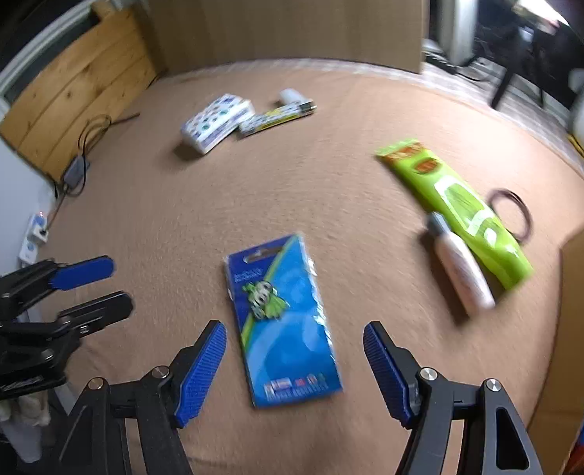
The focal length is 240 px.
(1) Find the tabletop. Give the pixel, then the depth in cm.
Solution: column 332, row 173, 20.2 cm
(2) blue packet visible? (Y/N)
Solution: Y
